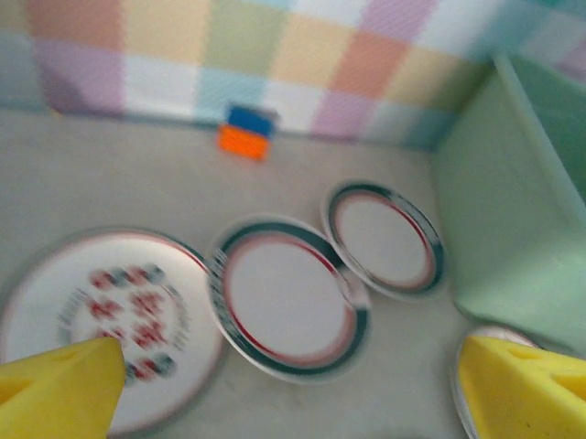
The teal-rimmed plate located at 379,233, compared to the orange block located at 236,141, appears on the right side in the image.
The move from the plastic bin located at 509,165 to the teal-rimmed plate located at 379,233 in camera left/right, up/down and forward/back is 124 millimeters left, 79 millimeters down and 85 millimeters forward.
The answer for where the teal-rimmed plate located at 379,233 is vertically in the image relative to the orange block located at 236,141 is down.
